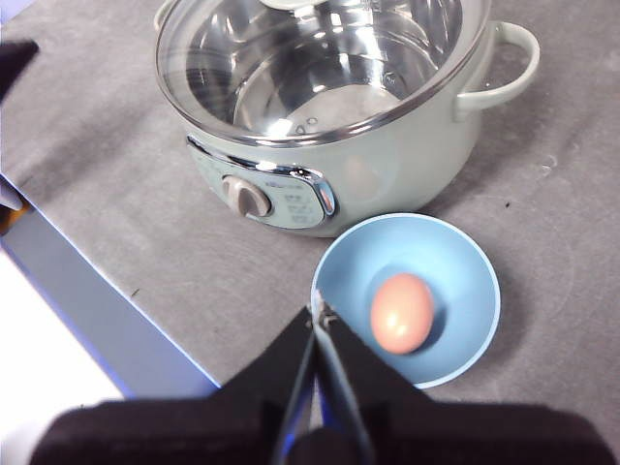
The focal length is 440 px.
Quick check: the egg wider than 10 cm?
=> No.
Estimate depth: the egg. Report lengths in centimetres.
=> 29.6 cm.
